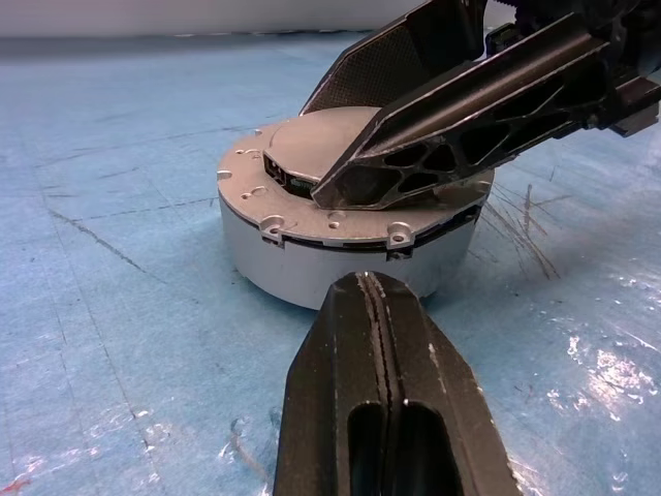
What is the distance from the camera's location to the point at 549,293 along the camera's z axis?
0.490 feet

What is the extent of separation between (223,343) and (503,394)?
0.081m

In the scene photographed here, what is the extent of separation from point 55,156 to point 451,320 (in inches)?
8.67

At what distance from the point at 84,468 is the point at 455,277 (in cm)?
12.7

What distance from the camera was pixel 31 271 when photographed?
0.142 m

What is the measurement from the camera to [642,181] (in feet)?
0.777

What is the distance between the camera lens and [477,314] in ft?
0.453

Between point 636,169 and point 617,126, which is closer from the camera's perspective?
point 617,126

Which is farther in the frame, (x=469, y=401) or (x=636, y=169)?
(x=636, y=169)

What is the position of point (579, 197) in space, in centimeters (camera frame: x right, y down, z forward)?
(13.3, -2.9, 21.5)

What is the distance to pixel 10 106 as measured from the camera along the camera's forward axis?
272 mm

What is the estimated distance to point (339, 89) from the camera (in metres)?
0.152

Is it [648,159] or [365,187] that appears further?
[648,159]

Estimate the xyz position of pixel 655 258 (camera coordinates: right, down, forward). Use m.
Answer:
(0.139, 0.003, 0.172)

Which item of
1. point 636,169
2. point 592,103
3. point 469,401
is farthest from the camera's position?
point 636,169

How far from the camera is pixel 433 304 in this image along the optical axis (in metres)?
0.141

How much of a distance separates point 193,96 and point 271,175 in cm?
22.3

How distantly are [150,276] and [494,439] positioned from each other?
0.409ft

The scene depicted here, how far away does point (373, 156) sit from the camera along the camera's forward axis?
0.337 feet

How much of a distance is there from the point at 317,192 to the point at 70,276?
9.5 centimetres

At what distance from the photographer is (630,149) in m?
0.278

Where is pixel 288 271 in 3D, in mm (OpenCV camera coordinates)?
(-12, 6, 120)

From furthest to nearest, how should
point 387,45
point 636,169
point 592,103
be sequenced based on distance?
point 636,169
point 387,45
point 592,103
